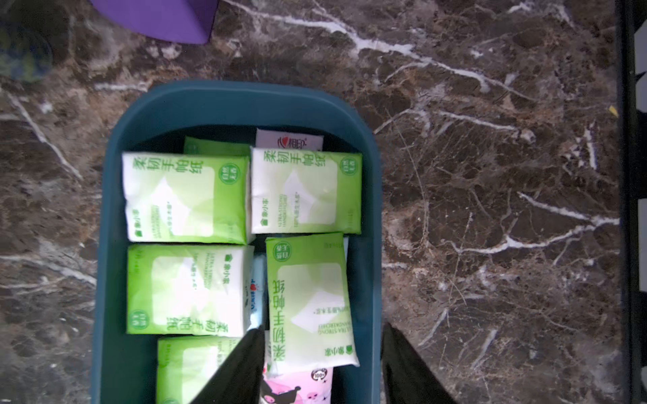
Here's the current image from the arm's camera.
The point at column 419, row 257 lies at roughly 8.5 inches from the camera.
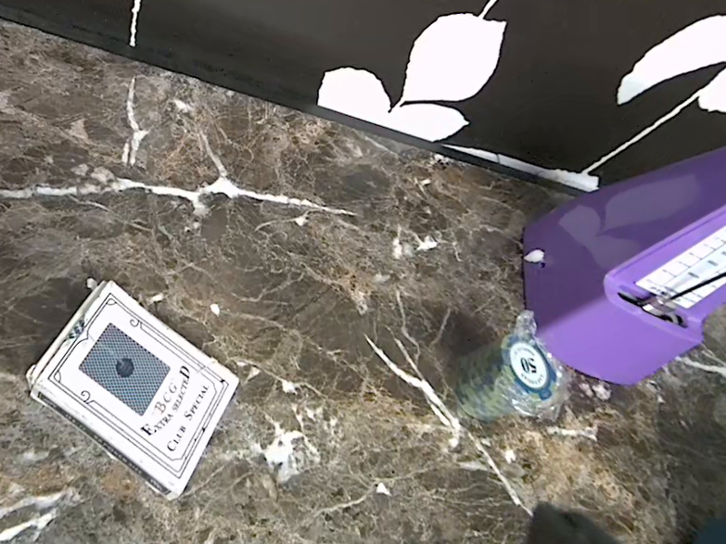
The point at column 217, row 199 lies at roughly 16.2 inches from the camera.
